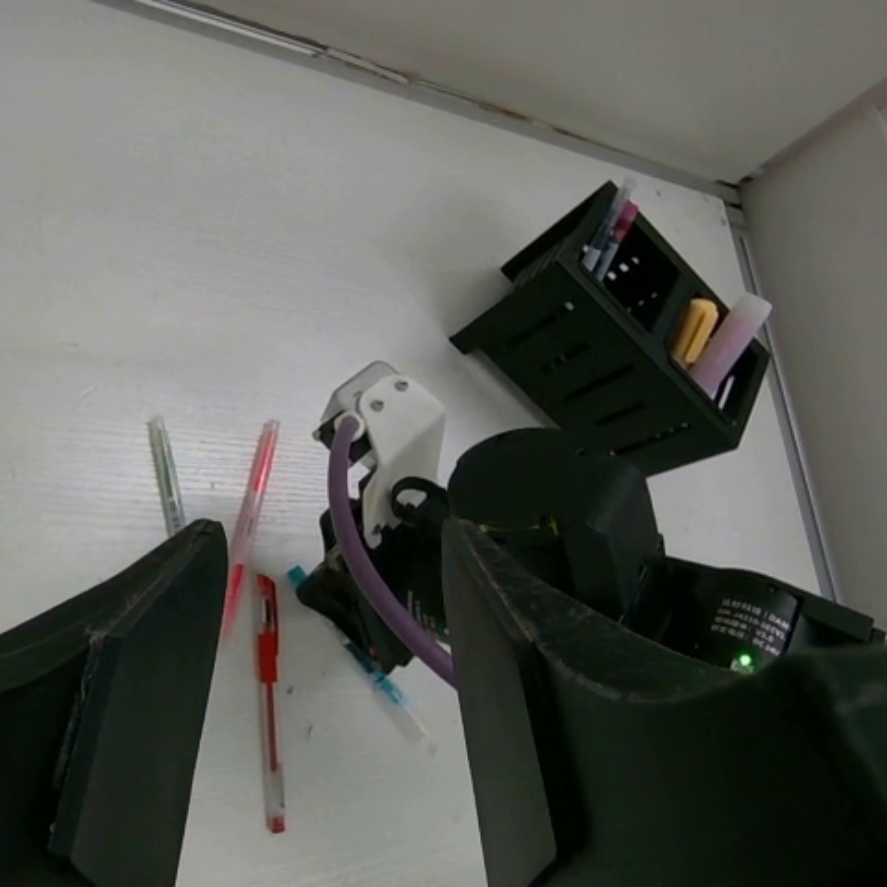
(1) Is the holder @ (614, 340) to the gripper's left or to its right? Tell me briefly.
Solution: Right, as far as I can tell.
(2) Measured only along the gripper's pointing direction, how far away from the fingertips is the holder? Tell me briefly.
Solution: That'd be 11.3 in.
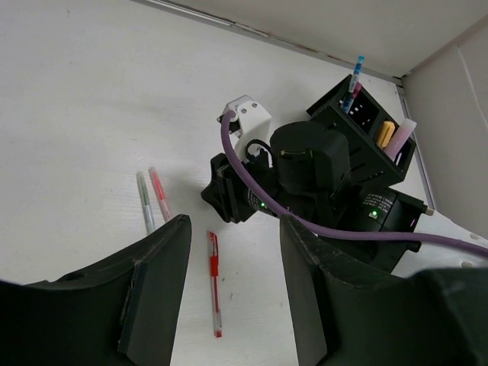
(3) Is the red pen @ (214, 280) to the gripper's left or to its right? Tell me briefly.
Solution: Left, as far as I can tell.
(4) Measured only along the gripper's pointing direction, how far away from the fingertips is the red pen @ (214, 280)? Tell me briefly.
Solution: That'd be 3.5 in.
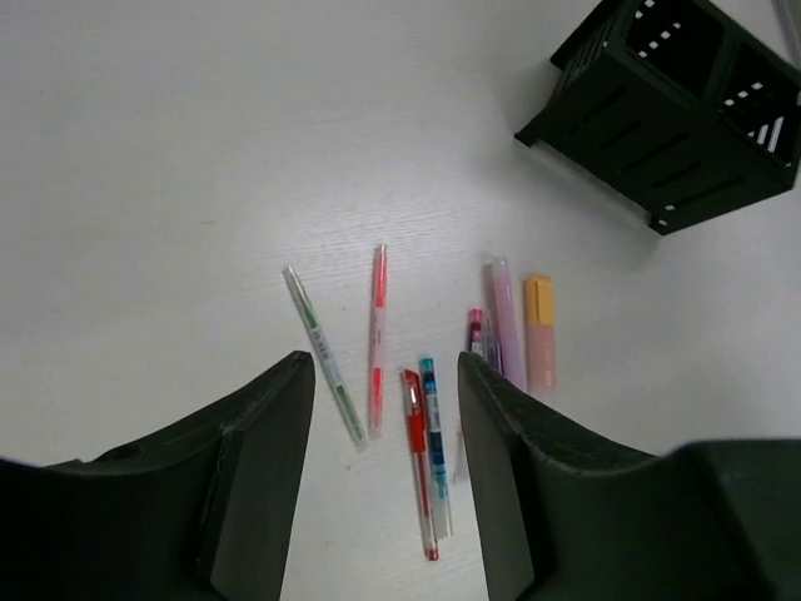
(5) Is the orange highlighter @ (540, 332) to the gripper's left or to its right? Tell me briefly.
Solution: Right, as far as I can tell.
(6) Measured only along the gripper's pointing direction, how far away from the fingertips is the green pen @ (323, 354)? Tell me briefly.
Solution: That'd be 5.0 in.
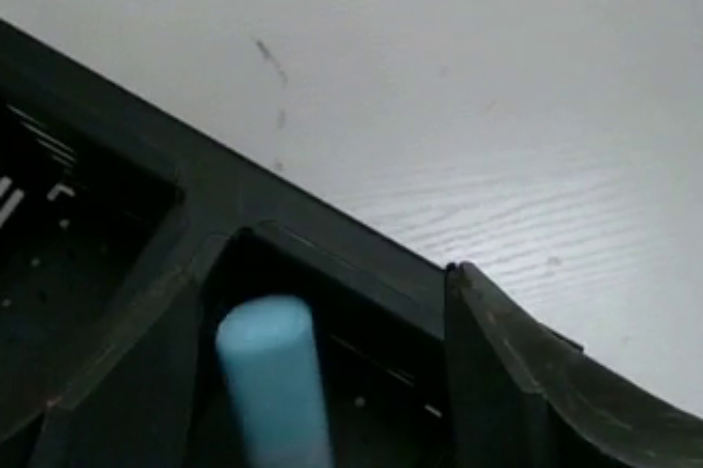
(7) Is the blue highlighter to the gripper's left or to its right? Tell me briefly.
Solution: Left, as far as I can tell.
